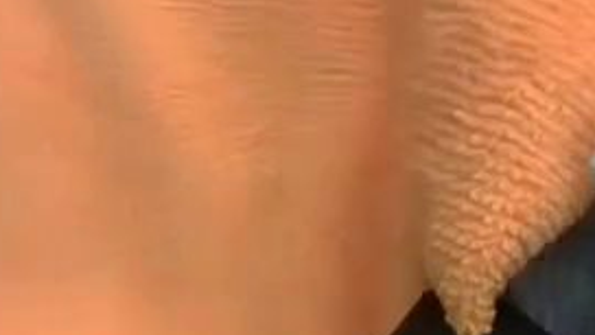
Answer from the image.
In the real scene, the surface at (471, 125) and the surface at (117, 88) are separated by 9 cm, point to point.
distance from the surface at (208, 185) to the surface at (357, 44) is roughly 4 cm
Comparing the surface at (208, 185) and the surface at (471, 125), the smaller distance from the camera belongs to the surface at (471, 125).
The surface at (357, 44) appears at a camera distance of 14 cm.
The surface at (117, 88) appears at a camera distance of 16 cm.
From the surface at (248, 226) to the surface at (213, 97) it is 3 cm.
